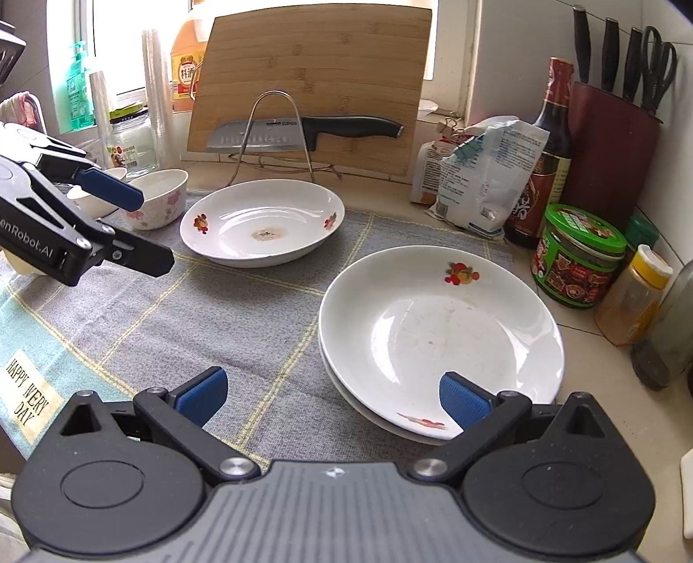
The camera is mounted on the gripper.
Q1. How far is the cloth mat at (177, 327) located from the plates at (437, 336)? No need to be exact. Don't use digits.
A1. Twenty-two centimetres.

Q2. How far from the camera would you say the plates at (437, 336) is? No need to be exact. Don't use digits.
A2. Twenty-five centimetres.

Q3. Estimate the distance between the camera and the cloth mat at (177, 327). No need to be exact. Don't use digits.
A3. Twenty-five centimetres.

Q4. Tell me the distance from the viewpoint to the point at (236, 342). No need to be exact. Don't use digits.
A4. Twenty-four centimetres.

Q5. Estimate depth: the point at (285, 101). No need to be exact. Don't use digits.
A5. Forty centimetres.

